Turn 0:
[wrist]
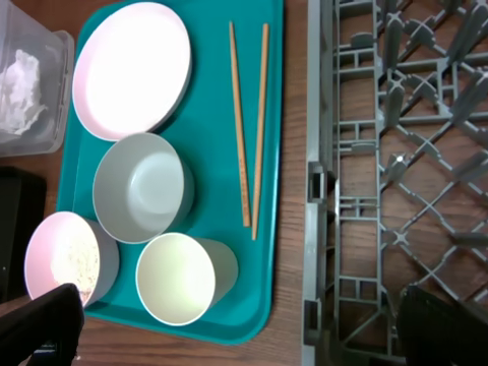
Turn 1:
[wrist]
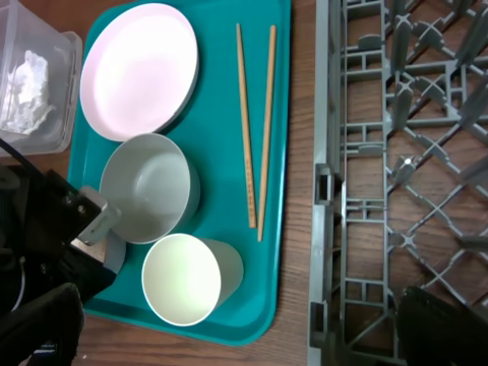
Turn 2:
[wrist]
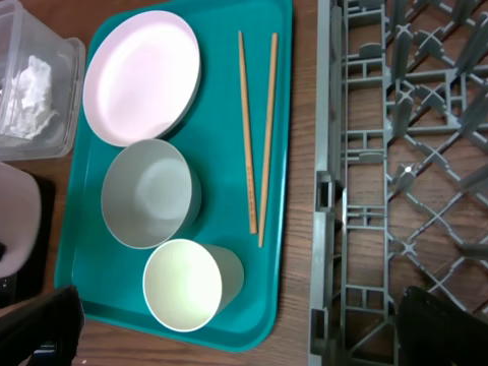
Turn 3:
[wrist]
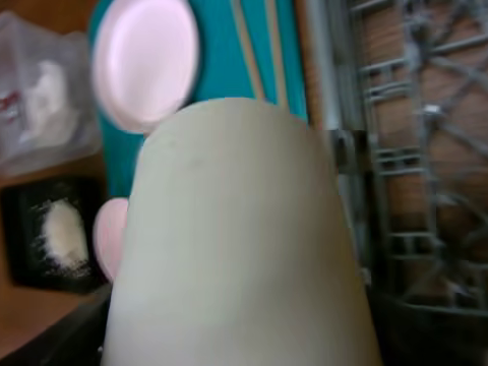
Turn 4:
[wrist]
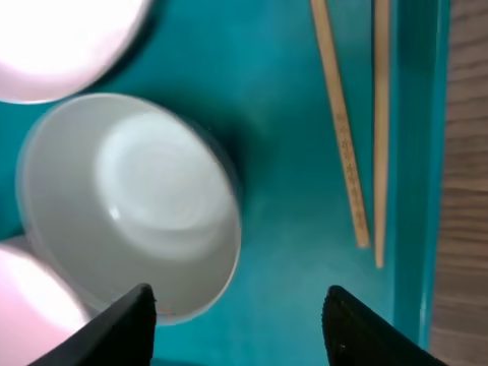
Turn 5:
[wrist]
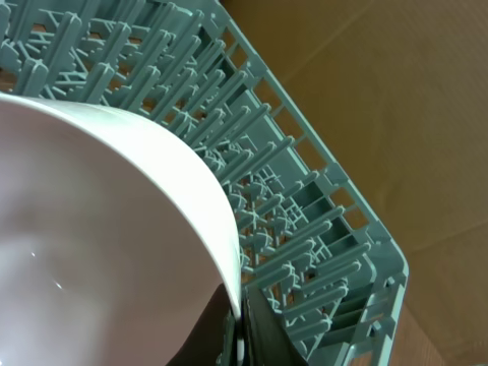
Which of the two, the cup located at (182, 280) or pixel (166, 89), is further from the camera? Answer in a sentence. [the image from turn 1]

My answer is pixel (166, 89).

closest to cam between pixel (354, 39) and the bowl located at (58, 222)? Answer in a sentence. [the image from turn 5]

The bowl located at (58, 222) is closer.

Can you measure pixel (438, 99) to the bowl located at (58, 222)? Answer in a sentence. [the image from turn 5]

My estimate is 539 millimeters.

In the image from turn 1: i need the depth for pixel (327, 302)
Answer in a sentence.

The camera is 232 millimeters from pixel (327, 302).

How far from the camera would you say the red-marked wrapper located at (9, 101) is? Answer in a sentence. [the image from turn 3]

The camera is 537 millimeters from the red-marked wrapper located at (9, 101).

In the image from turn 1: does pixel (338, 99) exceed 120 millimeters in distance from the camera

Yes.

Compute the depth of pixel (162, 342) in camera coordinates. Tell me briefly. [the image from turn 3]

Around 60 millimeters.

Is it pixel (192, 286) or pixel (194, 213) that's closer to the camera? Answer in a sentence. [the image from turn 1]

I'd say pixel (192, 286).

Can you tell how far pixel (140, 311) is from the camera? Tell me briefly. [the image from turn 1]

386 millimeters, roughly.

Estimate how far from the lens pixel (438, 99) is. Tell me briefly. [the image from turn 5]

Close to 500 millimeters.

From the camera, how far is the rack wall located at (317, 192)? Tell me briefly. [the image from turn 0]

238 millimeters, roughly.

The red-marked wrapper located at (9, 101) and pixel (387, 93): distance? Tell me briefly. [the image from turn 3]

Roughly 577 millimeters.

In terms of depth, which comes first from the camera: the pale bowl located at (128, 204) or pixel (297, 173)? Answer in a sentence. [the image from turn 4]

Pixel (297, 173) is in front.

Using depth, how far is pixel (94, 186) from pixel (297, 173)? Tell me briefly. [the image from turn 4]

approx 125 millimeters

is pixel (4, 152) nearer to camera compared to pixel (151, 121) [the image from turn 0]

No.

